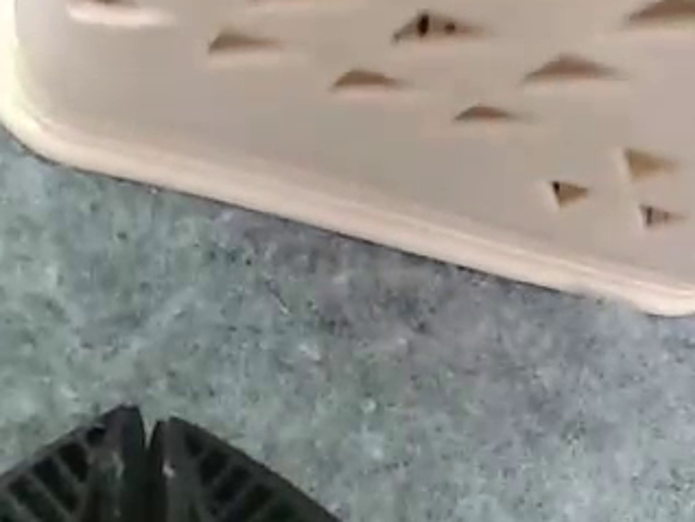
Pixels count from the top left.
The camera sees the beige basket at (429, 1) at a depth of 10.0 centimetres.
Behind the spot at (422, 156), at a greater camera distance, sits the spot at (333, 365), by 2.2 centimetres.
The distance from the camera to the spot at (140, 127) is 14.1 centimetres.
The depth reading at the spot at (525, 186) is 14.3 centimetres.
